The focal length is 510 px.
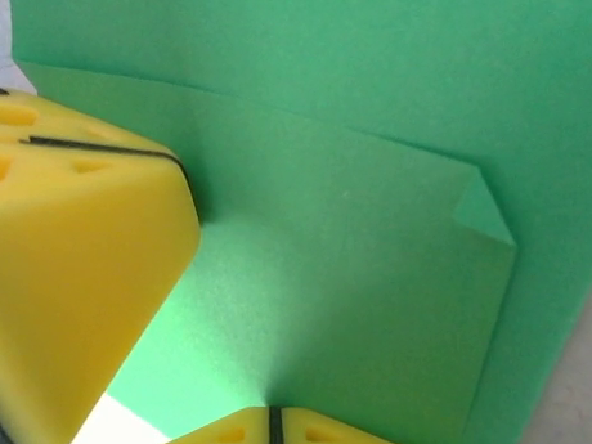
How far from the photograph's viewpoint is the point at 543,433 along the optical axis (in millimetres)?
64

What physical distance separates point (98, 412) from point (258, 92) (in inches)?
4.40

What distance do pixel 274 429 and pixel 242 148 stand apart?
1.71 inches

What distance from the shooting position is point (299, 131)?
0.214 feet

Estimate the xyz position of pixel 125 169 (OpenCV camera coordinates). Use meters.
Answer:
(-0.023, -0.007, 0.067)

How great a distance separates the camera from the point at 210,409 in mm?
103

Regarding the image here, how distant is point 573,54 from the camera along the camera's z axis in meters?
0.05

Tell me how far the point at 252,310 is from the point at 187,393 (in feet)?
0.12

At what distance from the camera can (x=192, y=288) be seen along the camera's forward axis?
9.0cm

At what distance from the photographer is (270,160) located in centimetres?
6.9

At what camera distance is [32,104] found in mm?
84

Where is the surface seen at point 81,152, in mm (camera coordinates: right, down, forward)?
(-30, -10, 68)

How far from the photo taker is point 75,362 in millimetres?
60

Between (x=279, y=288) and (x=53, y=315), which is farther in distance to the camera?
(x=279, y=288)

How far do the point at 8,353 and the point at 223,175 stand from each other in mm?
37

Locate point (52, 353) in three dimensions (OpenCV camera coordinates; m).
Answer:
(-0.028, 0.015, 0.056)

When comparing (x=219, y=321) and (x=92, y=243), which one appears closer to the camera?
(x=92, y=243)

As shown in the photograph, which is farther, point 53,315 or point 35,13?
point 35,13

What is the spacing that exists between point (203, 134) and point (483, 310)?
45 mm

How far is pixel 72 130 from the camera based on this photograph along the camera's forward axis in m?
0.08
